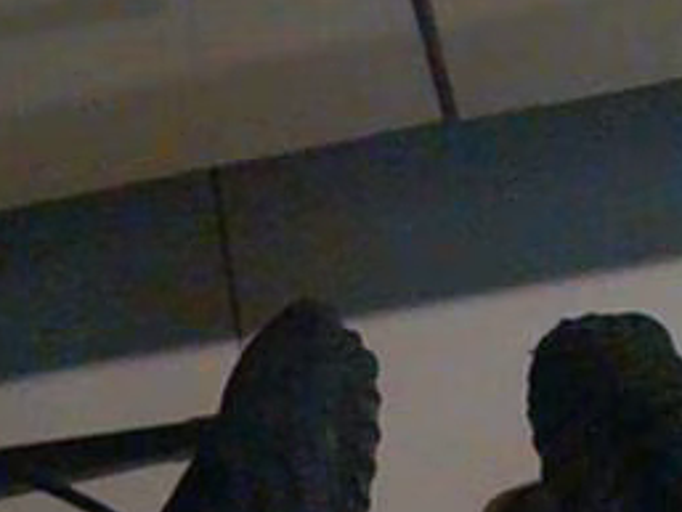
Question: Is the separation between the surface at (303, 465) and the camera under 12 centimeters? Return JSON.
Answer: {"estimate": true}

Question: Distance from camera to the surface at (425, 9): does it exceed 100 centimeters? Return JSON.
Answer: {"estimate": false}

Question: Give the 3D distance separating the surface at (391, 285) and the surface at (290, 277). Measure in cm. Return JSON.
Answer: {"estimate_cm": 6.2}

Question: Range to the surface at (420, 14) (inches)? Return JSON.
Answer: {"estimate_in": 17.3}

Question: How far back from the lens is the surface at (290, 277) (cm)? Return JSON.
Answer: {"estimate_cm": 65.7}

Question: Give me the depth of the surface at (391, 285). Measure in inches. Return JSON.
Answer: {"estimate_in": 25.4}

